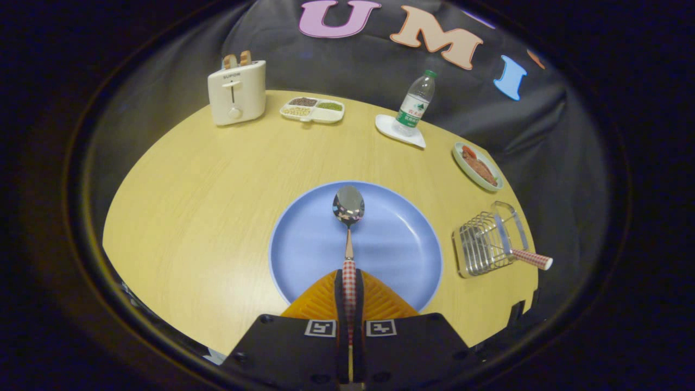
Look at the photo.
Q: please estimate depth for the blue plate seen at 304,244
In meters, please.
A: 0.199 meters
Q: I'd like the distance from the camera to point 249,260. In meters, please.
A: 0.179 meters
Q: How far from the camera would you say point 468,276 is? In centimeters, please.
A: 20.6 centimeters
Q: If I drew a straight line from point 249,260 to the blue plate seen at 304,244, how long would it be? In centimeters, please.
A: 7.4 centimeters
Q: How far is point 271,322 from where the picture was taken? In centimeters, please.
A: 6.1 centimeters
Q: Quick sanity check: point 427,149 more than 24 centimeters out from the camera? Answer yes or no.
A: yes
